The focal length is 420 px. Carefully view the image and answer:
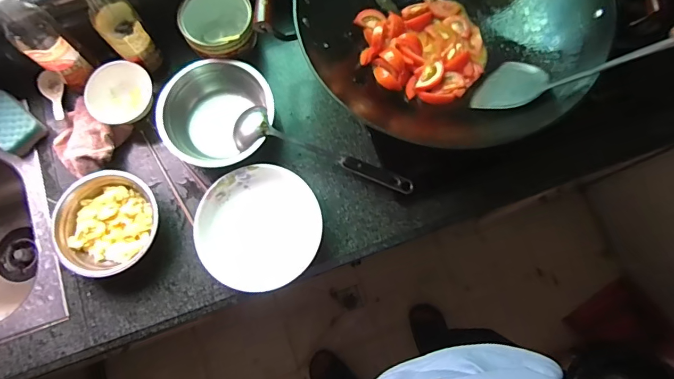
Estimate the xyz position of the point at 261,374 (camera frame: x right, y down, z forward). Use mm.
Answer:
(-263, 641, 1459)

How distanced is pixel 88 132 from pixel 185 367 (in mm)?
1040

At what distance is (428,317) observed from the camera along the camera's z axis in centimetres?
131.1

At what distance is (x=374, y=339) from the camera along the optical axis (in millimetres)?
1497

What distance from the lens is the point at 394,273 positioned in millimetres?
1542

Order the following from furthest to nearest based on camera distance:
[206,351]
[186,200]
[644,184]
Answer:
[206,351], [644,184], [186,200]

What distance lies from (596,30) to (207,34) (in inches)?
25.77

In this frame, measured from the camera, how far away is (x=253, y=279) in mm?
669

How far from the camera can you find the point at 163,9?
74.4cm

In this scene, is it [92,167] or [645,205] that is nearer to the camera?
[92,167]

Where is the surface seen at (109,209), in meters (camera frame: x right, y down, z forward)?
(-0.376, 0.034, 0.698)

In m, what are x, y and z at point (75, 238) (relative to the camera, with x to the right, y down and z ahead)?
(-0.432, 0.081, 0.696)

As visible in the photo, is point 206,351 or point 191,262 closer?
point 191,262

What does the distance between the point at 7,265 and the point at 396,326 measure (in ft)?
3.791

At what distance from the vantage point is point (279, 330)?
4.856 feet

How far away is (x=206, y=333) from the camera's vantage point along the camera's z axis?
148.9cm

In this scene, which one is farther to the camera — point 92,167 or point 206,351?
point 206,351

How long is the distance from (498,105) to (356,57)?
0.240 m

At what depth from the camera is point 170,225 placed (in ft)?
2.366

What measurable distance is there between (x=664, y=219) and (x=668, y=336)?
2.421 feet

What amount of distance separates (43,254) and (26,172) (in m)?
0.152

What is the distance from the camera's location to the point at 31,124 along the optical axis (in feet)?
2.491

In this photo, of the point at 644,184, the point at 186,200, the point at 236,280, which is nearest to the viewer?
the point at 236,280
